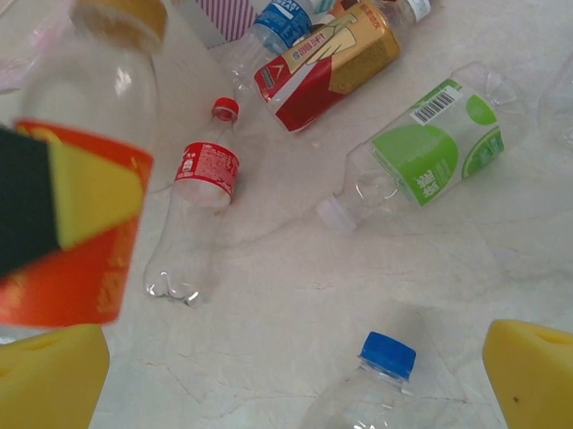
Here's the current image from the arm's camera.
Measure the sideways offset of the blue-capped bottle at (388, 355) from the jaws. No need to be exact. Don't use digits.
Six centimetres to the right
Is the gripper going to be short of the blue-capped bottle at (388, 355) even after moving 12 centimetres in the direction it points?
No
Teleop check: in the wrist view, should I jog up or down to line up with the blue-capped bottle at (388, 355), and how far? No need to be exact. Don't use digits.
Ten centimetres down
